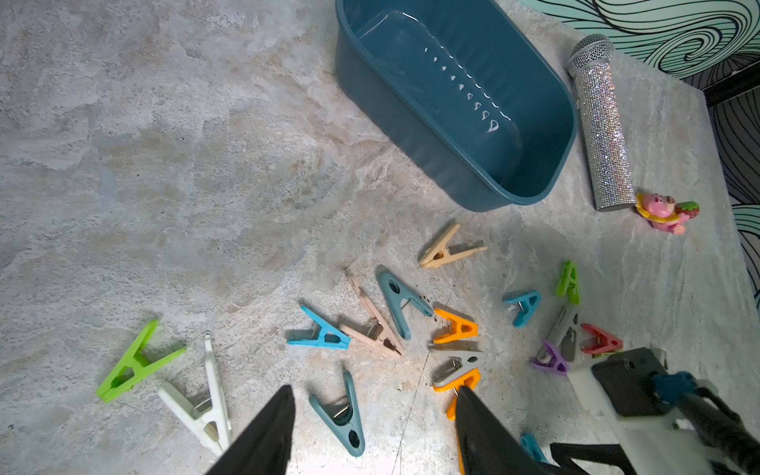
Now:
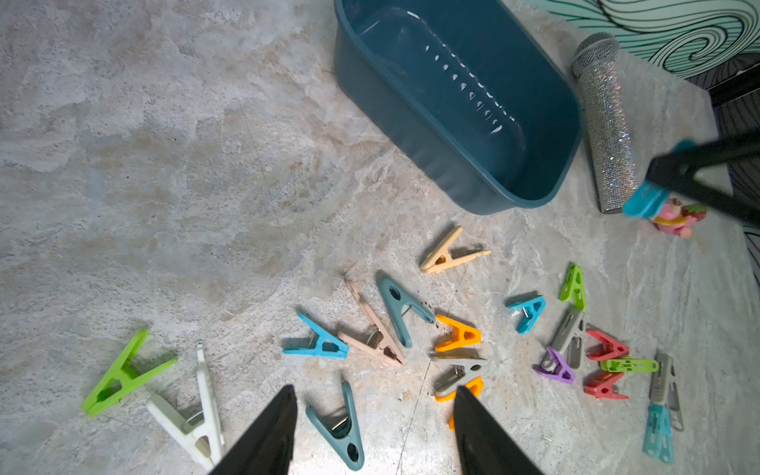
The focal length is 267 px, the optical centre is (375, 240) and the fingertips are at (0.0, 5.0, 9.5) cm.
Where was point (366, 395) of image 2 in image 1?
[366, 385]
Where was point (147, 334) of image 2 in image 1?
[157, 325]
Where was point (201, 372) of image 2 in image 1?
[209, 361]
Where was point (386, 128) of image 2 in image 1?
[386, 128]
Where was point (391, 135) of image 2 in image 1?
[390, 134]
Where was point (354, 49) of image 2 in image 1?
[354, 51]
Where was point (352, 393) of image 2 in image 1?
[353, 383]
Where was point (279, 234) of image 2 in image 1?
[283, 230]
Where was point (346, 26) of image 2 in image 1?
[347, 29]
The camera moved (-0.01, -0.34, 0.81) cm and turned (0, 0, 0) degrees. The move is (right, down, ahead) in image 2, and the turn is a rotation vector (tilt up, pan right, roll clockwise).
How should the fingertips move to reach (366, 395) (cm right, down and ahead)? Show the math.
In image 1: (366, 385)
Lens distortion: small
Without the rotation = (366, 385) rotated by (0, 0, 0) degrees = (366, 385)
Disparity in y = 385 - 395 = -10 px
Pixels from centre = 385 - 240 = 145 px
Depth = (focal length * move down - pixels from centre * move ahead) / disparity = (267 * (-0.34) - 145 * 0.81) / (-10) = (-90.78 - 117.45) / (-10) = -208.23 / (-10) = 20.8 cm
Right of the camera: about -0.7 cm
Down from the camera: about 11.3 cm
Offset = (right, down, depth) - fingertips = (-0.7, 11.3, 20.8) - (0.0, 5.0, 9.5) = (-0.7, 6.3, 11.3) cm
Between the fingers? no
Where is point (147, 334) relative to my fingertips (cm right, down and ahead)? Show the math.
In image 1: (157, 325)
Lens distortion: small
Without the rotation = (157, 325) rotated by (0, 0, 0) degrees = (157, 325)
Disparity in x = 157 - 147 = 10 px
Pixels from centre = 157 - 375 = -218 px
Depth = (focal length * move right - pixels from centre * move ahead) / disparity = (267 * (-0.01) - (-218) * 0.81) / 10 = (-2.67 - (-176.58)) / 10 = 173.91 / 10 = 17.4 cm
Right of the camera: about -14.9 cm
Down from the camera: about 5.7 cm
Offset = (right, down, depth) - fingertips = (-14.9, 5.7, 17.4) - (0.0, 5.0, 9.5) = (-14.9, 0.7, 7.9) cm
Between the fingers? no
